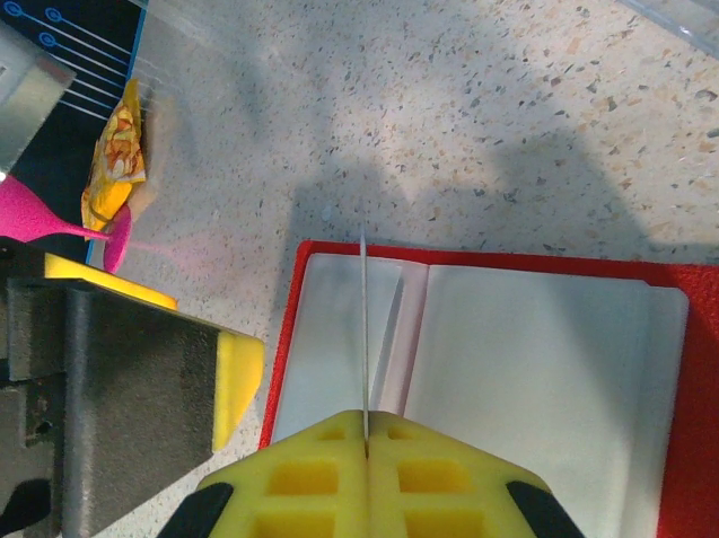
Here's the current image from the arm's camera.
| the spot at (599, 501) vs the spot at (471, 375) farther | The spot at (471, 375). |
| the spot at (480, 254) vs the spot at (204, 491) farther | The spot at (480, 254). |
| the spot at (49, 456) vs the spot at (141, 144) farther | The spot at (141, 144). |
